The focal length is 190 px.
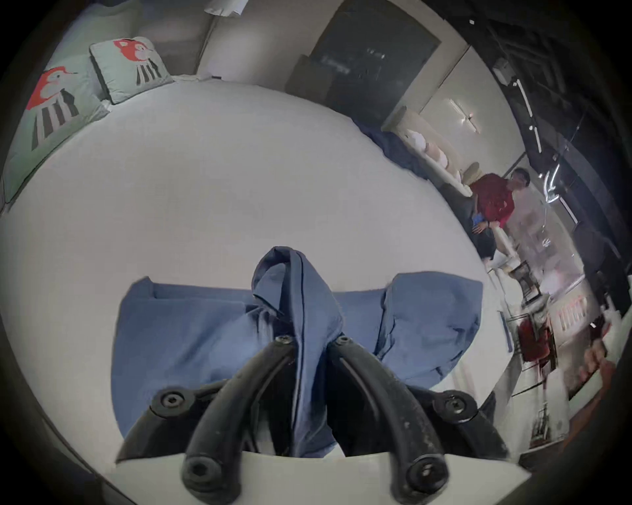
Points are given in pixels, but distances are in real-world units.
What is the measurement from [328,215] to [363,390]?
22.7 centimetres

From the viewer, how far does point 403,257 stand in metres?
0.28

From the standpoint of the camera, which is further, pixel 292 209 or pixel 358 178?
pixel 358 178

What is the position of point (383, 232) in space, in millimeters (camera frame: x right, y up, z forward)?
(111, 33, 297)

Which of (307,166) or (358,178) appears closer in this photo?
(307,166)

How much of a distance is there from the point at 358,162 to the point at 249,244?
1.332 feet

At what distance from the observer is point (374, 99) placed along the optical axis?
2019 millimetres

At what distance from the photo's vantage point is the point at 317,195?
0.917ft

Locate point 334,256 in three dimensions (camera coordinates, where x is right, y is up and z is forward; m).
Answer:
(0.022, -0.005, 0.218)

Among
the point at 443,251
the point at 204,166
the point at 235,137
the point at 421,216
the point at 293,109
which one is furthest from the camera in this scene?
the point at 293,109

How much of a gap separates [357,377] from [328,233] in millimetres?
189

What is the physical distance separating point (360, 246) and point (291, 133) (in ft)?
1.13

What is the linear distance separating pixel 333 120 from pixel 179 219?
31.13 inches

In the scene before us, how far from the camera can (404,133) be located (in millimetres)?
2248

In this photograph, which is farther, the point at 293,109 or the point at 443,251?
the point at 293,109

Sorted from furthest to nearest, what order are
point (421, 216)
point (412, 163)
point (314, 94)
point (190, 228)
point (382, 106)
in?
1. point (382, 106)
2. point (314, 94)
3. point (412, 163)
4. point (421, 216)
5. point (190, 228)

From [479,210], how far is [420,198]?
1279 mm

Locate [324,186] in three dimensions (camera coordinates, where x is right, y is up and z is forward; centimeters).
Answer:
(1.5, 11.2, 30.3)

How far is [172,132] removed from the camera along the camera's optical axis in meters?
0.24

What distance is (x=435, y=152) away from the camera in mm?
2186

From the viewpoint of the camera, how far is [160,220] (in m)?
0.15

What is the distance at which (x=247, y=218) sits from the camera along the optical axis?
0.650ft

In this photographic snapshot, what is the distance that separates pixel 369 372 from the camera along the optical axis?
0.215ft
